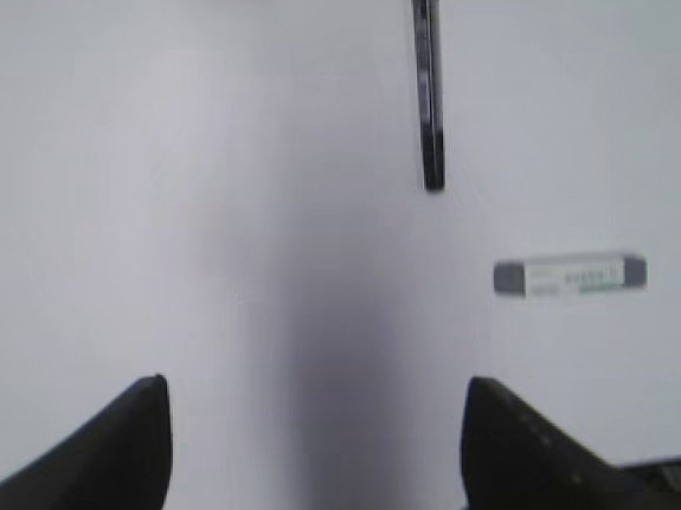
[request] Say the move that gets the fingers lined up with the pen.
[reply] Right by 0.051 m; up by 0.054 m
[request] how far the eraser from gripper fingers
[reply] 0.182 m
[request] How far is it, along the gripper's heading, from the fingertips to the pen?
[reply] 0.154 m
